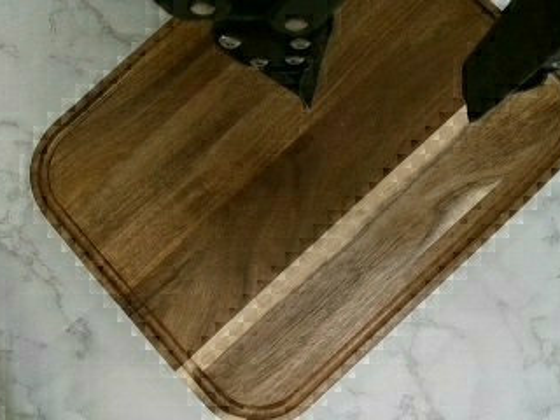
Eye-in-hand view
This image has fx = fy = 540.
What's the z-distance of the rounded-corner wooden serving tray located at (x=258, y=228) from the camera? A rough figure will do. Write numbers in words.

Four hundred thirty-three millimetres.

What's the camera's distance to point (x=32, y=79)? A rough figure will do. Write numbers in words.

Four hundred eighty-six millimetres.

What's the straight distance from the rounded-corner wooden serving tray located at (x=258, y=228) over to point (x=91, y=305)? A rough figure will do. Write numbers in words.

One hundred fifty-two millimetres.

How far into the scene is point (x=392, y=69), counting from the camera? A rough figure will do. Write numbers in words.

Four hundred forty-one millimetres.

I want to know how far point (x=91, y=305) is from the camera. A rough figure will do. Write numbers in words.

Four hundred forty-nine millimetres.

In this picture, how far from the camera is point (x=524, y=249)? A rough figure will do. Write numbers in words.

Four hundred twenty-nine millimetres.

